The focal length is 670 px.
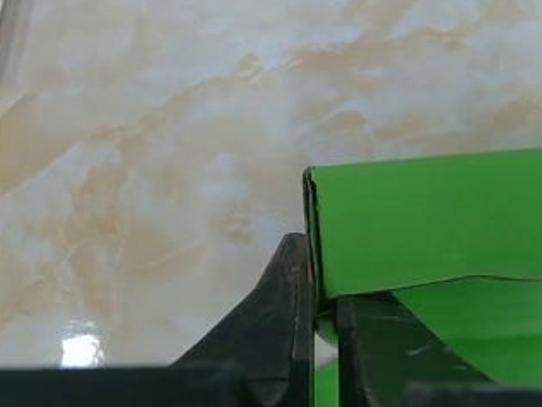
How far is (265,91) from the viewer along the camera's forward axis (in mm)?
203

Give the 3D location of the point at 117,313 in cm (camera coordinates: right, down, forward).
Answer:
(-4.3, 3.1, 19.5)

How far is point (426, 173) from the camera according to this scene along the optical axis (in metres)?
0.112

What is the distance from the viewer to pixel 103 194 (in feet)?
0.668

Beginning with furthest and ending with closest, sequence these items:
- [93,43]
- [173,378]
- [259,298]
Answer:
[93,43], [259,298], [173,378]

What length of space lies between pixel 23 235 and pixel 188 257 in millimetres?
51

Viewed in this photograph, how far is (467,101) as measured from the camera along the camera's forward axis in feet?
0.631

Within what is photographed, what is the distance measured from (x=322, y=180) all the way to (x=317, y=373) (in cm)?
3.6

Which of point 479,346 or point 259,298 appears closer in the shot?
point 259,298

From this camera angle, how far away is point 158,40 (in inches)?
8.34

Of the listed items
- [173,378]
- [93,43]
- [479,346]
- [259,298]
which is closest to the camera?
[173,378]

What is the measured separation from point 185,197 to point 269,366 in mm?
124

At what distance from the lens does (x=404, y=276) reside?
0.107 m

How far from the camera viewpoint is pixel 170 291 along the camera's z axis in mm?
194

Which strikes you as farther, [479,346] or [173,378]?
[479,346]

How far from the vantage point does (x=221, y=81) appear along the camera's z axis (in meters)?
0.206

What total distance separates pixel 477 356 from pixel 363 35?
10.0 centimetres

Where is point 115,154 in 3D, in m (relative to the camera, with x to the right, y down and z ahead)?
(-0.047, -0.015, 0.206)

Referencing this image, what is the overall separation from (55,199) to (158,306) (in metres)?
0.046

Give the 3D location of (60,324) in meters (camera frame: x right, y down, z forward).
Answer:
(-0.060, 0.034, 0.197)

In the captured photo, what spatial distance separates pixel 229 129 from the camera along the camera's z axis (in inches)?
7.95

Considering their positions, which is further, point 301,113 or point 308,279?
point 301,113

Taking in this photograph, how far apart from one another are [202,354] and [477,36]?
0.489ft
